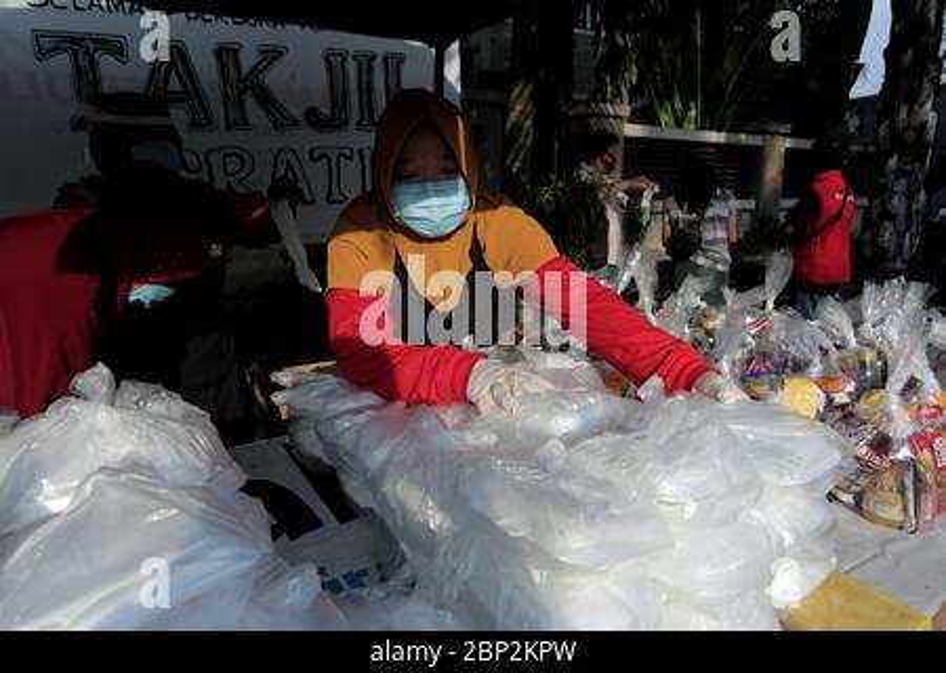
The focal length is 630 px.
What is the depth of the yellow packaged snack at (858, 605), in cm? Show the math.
Endpoints: (783, 616), (932, 616)
Actual size ≈ 22.8 cm
Size in the image = 932 - 783 = 149 px
Distance = focal length × actual size / size in the image = 630 × 22.8 / 149 = 96.4 cm
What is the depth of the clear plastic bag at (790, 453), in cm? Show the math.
Endpoints: (715, 409), (850, 462)
Actual size ≈ 24.1 cm
Size in the image = √((850 - 715)² + (462 - 409)²) = 145 px
Distance = focal length × actual size / size in the image = 630 × 24.1 / 145 = 104.7 cm
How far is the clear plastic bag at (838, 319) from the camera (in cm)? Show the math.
Endpoints: (820, 299), (854, 348)
Actual size ≈ 17.0 cm
Size in the image = √((854 - 820)² + (348 - 299)²) = 60 px
Distance = focal length × actual size / size in the image = 630 × 17.0 / 60 = 178.5 cm
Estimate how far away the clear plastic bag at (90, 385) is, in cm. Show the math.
Endpoints: (69, 384), (117, 384)
Actual size ≈ 8.5 cm
Size in the image = 117 - 69 = 48 px
Distance = focal length × actual size / size in the image = 630 × 8.5 / 48 = 111.6 cm
